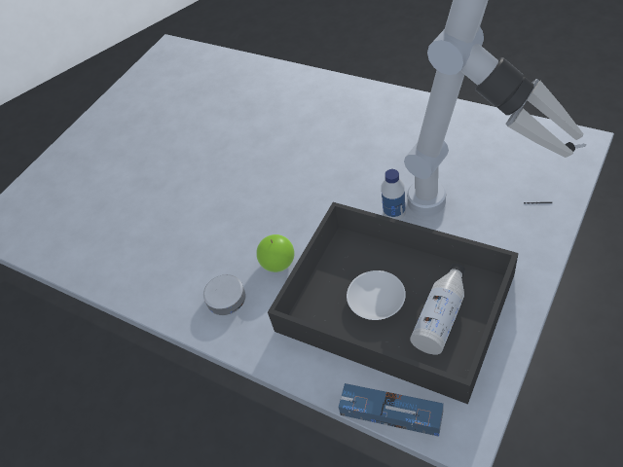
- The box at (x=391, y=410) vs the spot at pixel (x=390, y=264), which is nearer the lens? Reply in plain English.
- Depth-wise, of the box at (x=391, y=410) and the spot at pixel (x=390, y=264), the nearer is the box at (x=391, y=410).
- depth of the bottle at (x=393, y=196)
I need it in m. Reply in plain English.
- From the lens, the bottle at (x=393, y=196) is about 1.36 metres away.
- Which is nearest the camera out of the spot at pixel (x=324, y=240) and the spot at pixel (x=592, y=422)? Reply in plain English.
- Looking at the spot at pixel (x=324, y=240) and the spot at pixel (x=592, y=422), what sits nearer the lens is the spot at pixel (x=324, y=240).
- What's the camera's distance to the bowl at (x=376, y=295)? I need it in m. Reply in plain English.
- The range from the camera to the bowl at (x=376, y=295) is 1.30 metres.
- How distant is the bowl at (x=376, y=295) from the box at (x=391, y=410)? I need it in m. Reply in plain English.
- The distance of the box at (x=391, y=410) from the bowl at (x=376, y=295) is about 0.26 metres.
